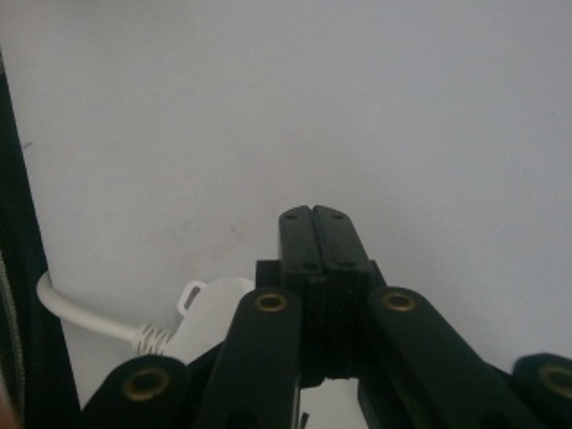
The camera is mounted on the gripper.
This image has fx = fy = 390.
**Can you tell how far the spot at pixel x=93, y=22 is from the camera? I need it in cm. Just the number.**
24.6

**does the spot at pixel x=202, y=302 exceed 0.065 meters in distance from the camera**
Yep

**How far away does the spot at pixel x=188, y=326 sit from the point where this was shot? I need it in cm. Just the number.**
12.9

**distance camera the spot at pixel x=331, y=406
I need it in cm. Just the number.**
15.7

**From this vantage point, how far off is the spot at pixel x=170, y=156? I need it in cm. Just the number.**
20.6

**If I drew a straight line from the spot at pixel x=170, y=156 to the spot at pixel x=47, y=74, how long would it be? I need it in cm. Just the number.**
9.8

